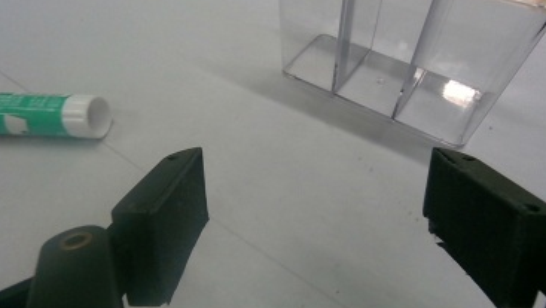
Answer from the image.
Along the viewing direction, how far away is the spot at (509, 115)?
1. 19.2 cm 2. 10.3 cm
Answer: 1.
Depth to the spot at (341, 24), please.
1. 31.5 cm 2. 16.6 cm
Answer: 2.
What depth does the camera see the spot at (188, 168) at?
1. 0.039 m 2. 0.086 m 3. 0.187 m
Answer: 2.
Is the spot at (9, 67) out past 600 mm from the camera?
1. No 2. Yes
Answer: 1.
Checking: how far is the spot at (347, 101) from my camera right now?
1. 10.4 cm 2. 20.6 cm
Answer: 2.
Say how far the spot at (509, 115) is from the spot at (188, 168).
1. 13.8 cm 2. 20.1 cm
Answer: 2.
